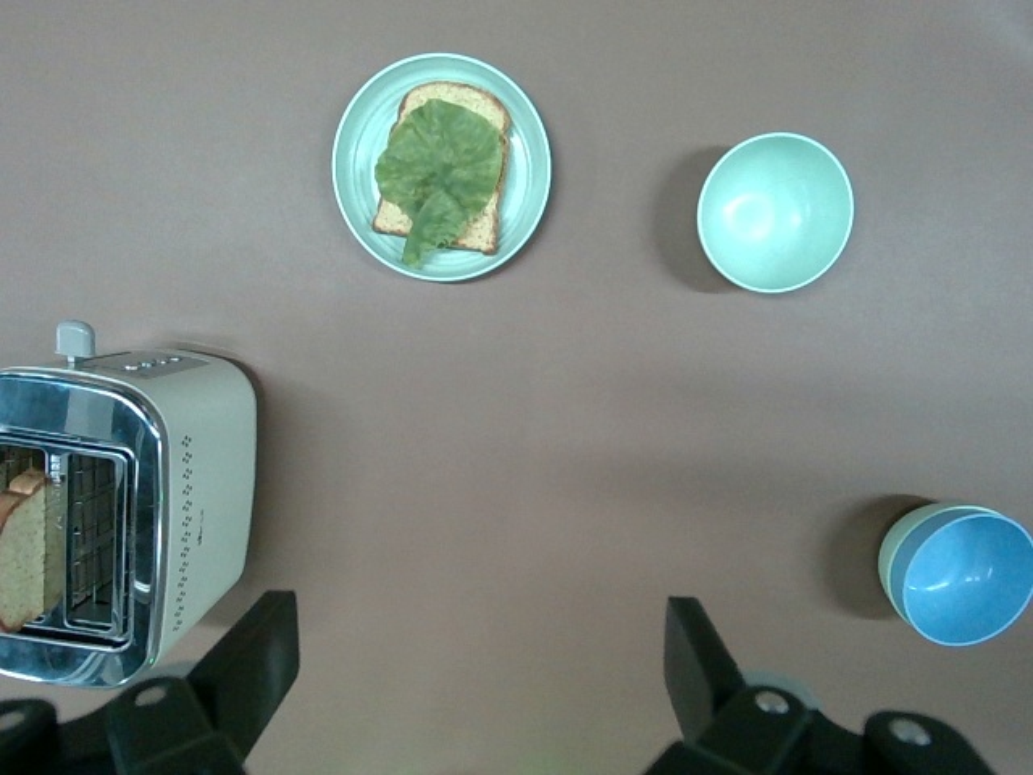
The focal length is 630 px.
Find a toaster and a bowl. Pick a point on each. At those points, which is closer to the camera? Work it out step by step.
Toaster: at (141, 439), depth ≈ 45.4 cm
Bowl: at (777, 197), depth ≈ 57.8 cm
Compare the depths: 45.4 < 57.8
Closer to the camera: toaster
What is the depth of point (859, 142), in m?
0.581
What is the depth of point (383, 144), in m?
0.577
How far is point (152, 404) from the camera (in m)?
0.459
